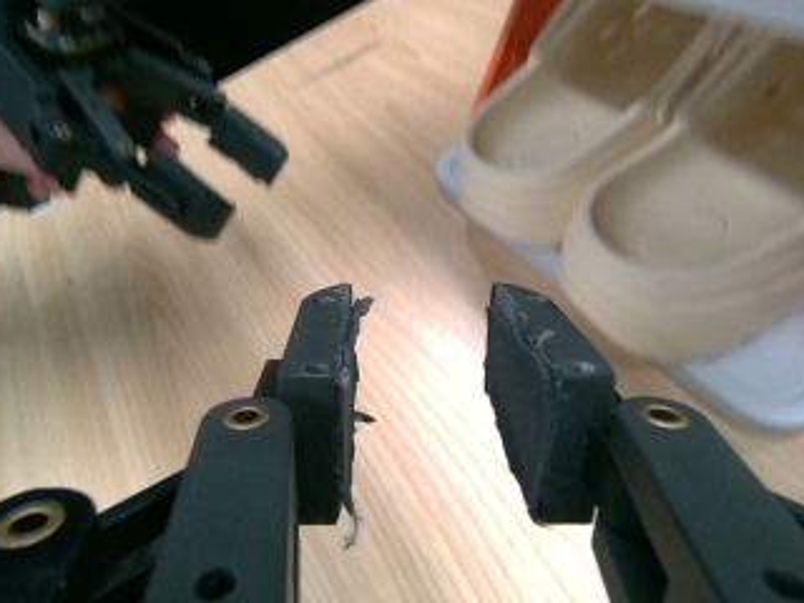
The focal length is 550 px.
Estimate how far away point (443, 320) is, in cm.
29.4
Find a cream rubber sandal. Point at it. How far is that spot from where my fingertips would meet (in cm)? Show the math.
Where the fingertips would meet: pixel (421, 333), depth ≈ 11.2 cm
Cream rubber sandal: pixel (747, 217), depth ≈ 24.2 cm
Forward = object depth - fingertip depth = 24.2 - 11.2 = 13.0 cm
Right of the fingertips ≈ 15.6 cm
Down from the fingertips ≈ -4.4 cm
Distance = sqrt(forward^2 + right^2 + down^2) = sqrt(13.0^2 + 15.6^2 + (-4.4)^2) = 20.8 cm
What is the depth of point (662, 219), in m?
0.248
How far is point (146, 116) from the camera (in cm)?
27.0
